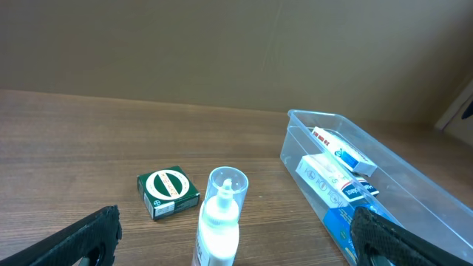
Prompt: Are my fingertips within 0.6 metres of the container at (419, 206)? Write 1 for yes and 0 for no.
Response: 1

Prompt: my fingertips and the bottle at (227, 187), less than 0.063 metres apart? Write 1 for yes and 0 for no.
Response: 0

Prompt: Sideways distance, fingertips to the green box at (170, 193)? [m] Just the number. Count right as positive.
Response: -0.085

Prompt: How far is the green box at (170, 193) from me, looking through this camera? [m] Just the number.
Response: 0.310

